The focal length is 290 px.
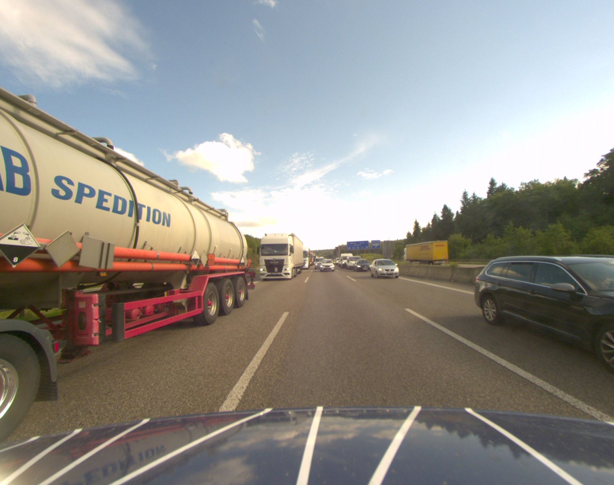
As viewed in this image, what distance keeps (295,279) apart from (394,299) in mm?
13567

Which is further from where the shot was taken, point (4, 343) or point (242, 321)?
point (242, 321)

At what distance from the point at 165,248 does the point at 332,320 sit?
4.42m

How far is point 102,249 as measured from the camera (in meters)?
4.21

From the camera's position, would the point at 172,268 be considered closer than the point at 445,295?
Yes

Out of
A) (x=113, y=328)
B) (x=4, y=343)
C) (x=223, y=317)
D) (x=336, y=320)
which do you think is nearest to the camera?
(x=4, y=343)

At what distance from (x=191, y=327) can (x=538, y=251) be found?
45.7 meters

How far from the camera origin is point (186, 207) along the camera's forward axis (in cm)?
797

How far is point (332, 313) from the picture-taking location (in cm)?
879

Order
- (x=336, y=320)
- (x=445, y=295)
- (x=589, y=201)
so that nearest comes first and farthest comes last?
(x=336, y=320) → (x=445, y=295) → (x=589, y=201)

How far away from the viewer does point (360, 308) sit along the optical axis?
365 inches

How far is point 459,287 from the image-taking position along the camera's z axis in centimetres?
1399

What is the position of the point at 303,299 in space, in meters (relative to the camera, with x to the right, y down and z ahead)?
(-0.13, 2.44, 12.08)

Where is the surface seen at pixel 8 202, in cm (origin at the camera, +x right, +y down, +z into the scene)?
(-290, -37, 300)

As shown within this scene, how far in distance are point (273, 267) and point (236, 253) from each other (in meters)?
12.9

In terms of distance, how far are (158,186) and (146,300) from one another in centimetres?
312

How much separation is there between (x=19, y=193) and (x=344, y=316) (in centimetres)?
696

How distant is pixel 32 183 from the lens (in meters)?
3.24

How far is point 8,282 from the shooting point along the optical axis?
277 centimetres

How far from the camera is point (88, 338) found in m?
3.78

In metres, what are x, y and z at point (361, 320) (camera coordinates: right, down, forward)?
(1.47, 2.10, 7.51)

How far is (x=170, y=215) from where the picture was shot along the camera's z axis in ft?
20.1

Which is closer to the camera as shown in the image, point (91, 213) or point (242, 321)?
point (91, 213)
